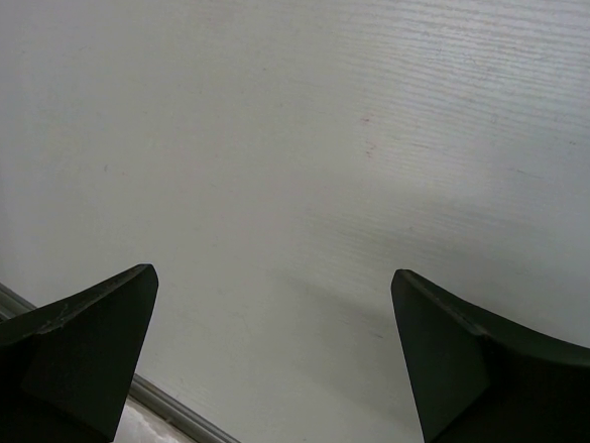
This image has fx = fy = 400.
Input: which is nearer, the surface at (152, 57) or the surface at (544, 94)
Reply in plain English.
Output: I'd say the surface at (544, 94).
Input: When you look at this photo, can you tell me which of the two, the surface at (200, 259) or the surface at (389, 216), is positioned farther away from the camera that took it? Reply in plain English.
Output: The surface at (200, 259) lies farther out.
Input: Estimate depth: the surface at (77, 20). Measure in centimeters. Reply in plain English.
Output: 38.3 cm, roughly.
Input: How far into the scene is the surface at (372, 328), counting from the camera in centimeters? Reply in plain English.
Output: Roughly 28.1 cm.
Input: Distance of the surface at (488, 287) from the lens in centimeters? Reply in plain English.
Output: The surface at (488, 287) sits about 24.2 cm away.
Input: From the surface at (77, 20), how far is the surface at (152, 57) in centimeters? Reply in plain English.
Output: Best guess: 10.9 cm.
